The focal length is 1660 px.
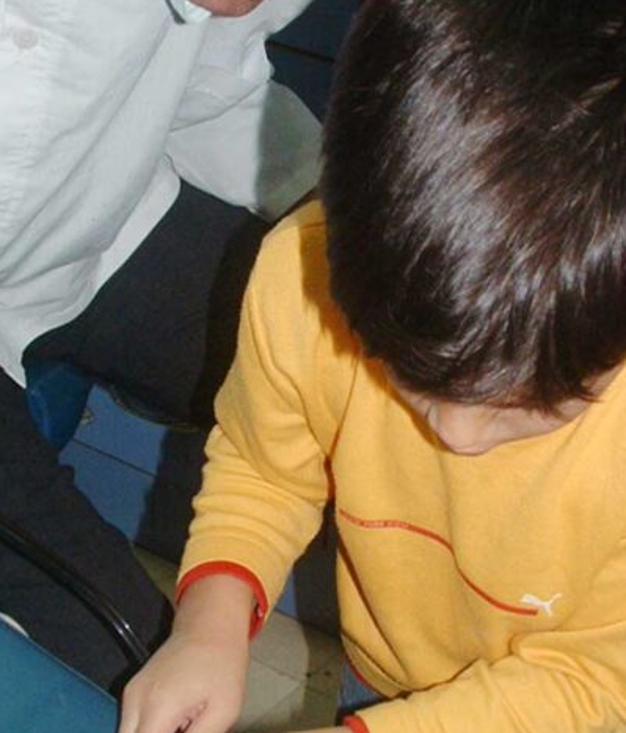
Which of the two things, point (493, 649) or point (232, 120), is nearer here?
point (493, 649)

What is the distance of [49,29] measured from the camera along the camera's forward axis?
1187mm

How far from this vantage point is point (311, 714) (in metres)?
1.79

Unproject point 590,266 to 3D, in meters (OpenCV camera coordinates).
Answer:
(0.12, -0.05, 0.74)

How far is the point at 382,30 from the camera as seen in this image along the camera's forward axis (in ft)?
2.60

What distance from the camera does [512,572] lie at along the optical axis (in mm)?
964

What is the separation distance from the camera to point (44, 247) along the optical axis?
1329mm

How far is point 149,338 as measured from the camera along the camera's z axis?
56.7 inches

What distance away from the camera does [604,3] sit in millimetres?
767

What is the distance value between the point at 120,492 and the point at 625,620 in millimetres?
1117

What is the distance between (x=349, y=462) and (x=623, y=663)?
0.20 meters

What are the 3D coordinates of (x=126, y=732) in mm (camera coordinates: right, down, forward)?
(-94, 185, 849)

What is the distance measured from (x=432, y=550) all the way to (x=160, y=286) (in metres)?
0.51

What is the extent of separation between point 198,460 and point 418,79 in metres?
1.11

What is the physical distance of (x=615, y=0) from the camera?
0.77m

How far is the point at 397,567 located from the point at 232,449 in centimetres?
13

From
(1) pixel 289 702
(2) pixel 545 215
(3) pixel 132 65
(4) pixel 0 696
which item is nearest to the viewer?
(2) pixel 545 215

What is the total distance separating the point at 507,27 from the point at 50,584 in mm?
608

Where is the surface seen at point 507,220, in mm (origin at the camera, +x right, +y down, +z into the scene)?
(86, -65, 731)

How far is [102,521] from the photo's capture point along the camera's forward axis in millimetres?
1270

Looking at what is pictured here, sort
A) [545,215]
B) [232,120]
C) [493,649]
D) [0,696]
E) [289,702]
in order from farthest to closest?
1. [289,702]
2. [232,120]
3. [493,649]
4. [0,696]
5. [545,215]

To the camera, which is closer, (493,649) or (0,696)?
(0,696)
